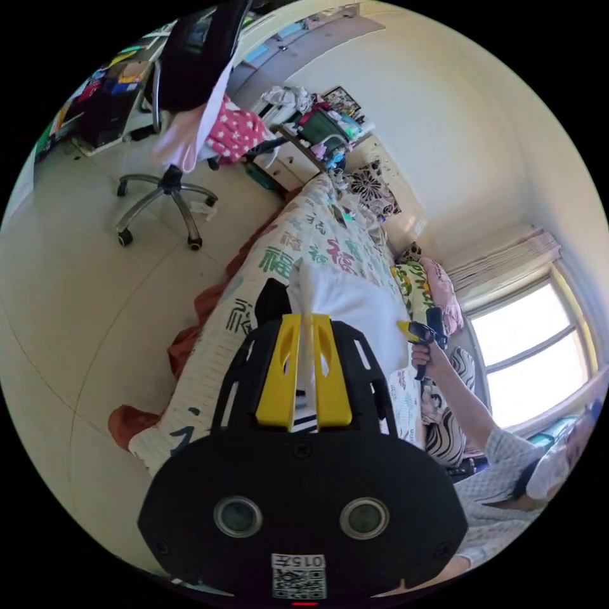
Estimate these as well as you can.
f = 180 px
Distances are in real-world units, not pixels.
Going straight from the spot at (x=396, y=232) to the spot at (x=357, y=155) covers 40.2 inches.
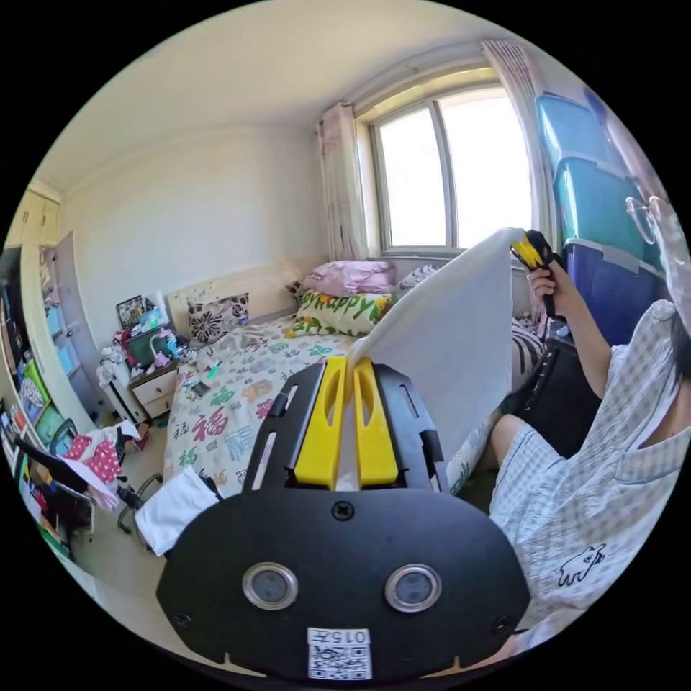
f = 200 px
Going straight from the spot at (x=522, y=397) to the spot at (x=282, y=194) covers 109.0 inches.
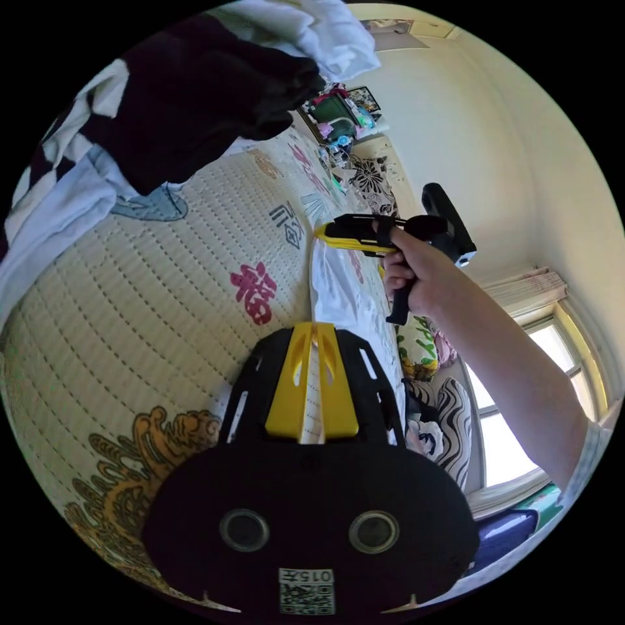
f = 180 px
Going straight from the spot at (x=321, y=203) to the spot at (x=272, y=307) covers 13.3 inches.
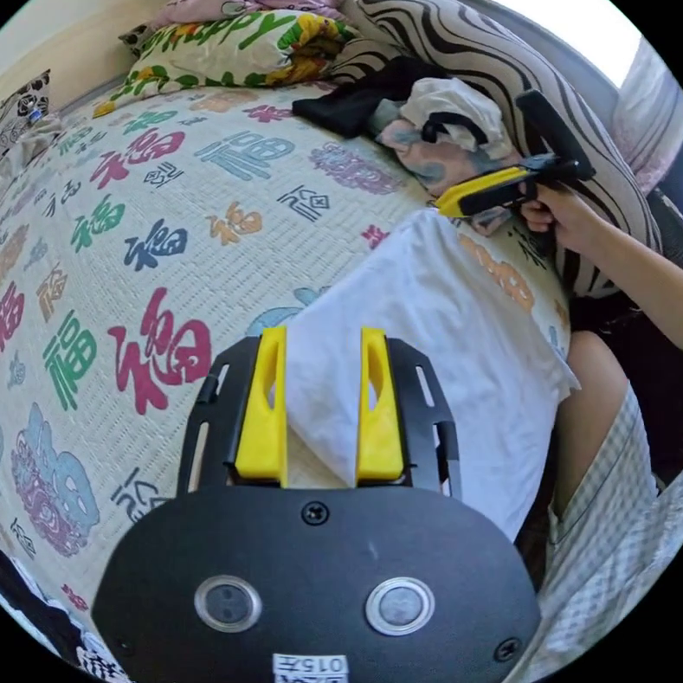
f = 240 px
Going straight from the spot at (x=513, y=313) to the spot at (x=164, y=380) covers 17.2 inches.
